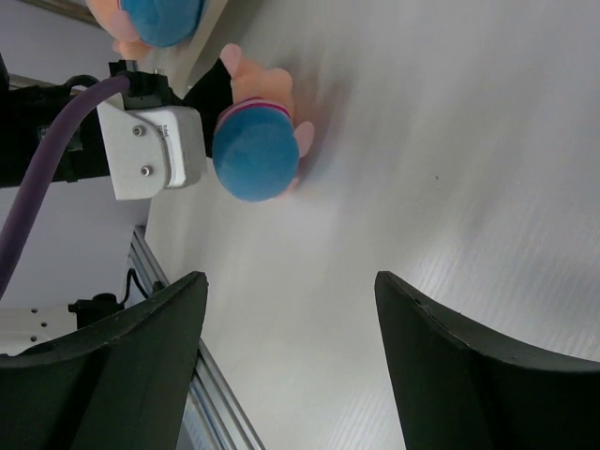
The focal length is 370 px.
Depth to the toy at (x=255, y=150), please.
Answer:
278 mm
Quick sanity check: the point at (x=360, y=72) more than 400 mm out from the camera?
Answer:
No
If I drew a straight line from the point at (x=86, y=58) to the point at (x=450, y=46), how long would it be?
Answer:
629 mm
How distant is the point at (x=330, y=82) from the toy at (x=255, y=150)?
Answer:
99 mm
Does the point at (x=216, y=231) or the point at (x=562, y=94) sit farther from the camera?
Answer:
The point at (x=216, y=231)
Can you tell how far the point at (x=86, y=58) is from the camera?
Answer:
621 mm
